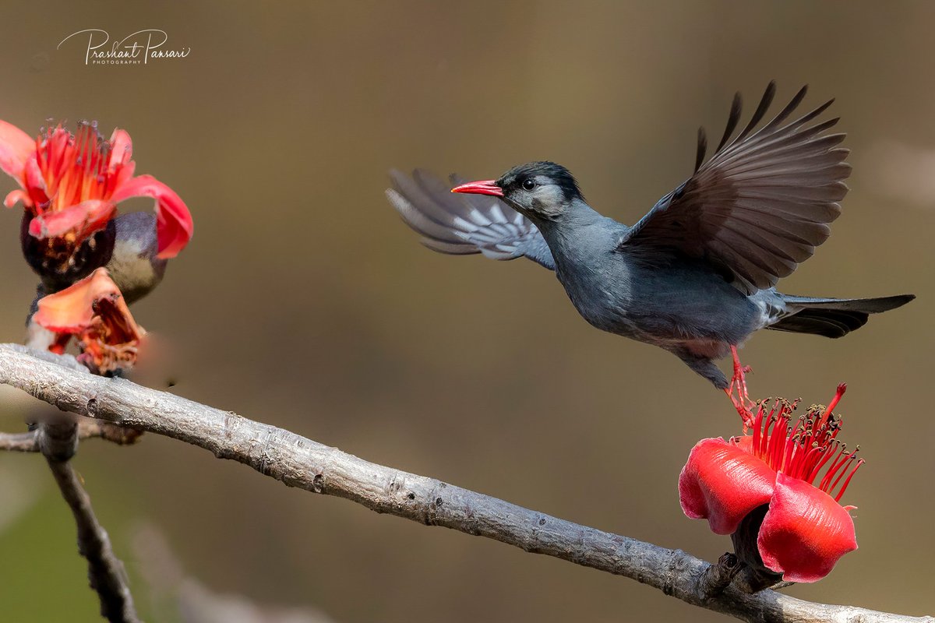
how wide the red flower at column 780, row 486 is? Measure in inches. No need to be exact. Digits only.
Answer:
3
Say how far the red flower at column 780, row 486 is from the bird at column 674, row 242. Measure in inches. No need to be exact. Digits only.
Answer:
7
